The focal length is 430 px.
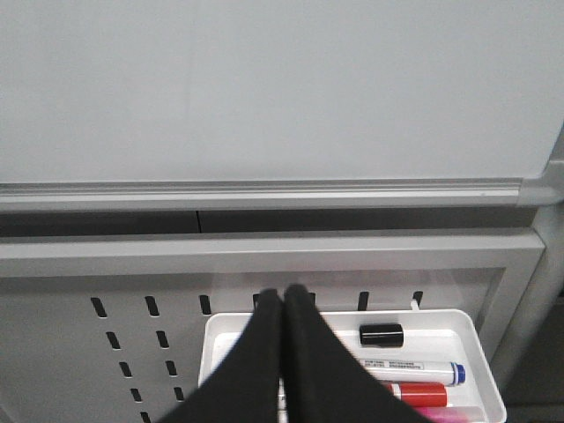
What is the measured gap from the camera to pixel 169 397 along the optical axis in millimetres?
395

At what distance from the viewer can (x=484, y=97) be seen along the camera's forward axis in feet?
0.747

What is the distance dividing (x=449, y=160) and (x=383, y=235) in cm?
6.9

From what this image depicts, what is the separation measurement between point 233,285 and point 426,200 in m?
0.147

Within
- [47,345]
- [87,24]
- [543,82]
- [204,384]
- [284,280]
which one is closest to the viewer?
[204,384]

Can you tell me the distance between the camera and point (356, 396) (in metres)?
0.067

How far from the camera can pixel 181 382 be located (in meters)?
0.380

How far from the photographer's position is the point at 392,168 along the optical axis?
0.830 ft

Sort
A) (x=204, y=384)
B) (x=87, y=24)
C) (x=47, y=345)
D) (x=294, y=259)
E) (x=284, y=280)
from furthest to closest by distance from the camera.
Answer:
1. (x=47, y=345)
2. (x=284, y=280)
3. (x=294, y=259)
4. (x=87, y=24)
5. (x=204, y=384)

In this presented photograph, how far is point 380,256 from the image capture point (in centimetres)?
28.8

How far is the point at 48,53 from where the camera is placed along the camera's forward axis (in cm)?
20.7

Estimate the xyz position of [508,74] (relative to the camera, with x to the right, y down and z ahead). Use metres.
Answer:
(0.113, -0.065, 0.221)

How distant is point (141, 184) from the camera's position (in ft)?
0.832

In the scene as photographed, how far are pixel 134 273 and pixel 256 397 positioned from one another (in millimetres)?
247

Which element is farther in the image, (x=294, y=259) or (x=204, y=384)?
(x=294, y=259)

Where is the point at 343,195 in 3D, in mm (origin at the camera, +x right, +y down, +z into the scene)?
(35, -4, 260)

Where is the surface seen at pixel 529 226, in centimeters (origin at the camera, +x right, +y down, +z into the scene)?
(17.3, 1.7, 31.0)

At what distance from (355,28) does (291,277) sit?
17.4 centimetres

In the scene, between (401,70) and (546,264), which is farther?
(546,264)

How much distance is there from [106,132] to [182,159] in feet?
0.137

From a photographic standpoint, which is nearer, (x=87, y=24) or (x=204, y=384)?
(x=204, y=384)

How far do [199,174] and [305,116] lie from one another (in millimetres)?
70

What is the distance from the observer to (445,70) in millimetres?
219
